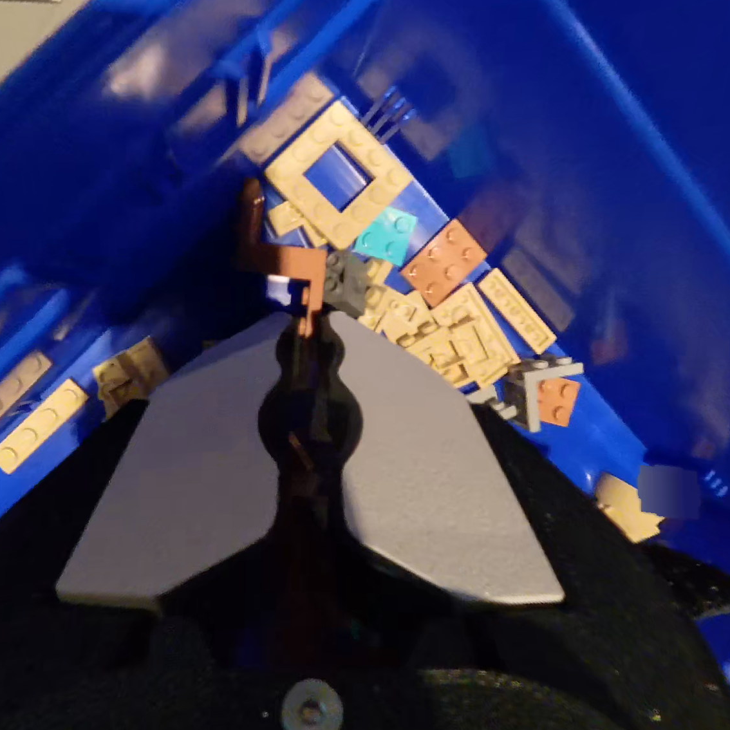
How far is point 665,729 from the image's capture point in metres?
0.057

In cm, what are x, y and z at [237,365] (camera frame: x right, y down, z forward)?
(-2.7, 0.0, 10.2)

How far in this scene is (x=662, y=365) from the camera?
15.3 centimetres

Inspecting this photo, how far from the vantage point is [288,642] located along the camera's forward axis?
0.161 metres

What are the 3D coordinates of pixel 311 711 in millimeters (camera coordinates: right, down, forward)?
(-6, 34, 52)

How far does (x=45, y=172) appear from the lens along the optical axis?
2.42 inches

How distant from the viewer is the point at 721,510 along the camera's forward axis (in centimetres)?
19.1

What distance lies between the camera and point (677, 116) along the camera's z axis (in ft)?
0.306

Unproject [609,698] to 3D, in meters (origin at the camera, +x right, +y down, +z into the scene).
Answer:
(0.025, 0.035, 0.059)

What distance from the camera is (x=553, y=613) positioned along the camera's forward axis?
0.067m

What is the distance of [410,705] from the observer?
0.170ft

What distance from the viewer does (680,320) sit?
134mm
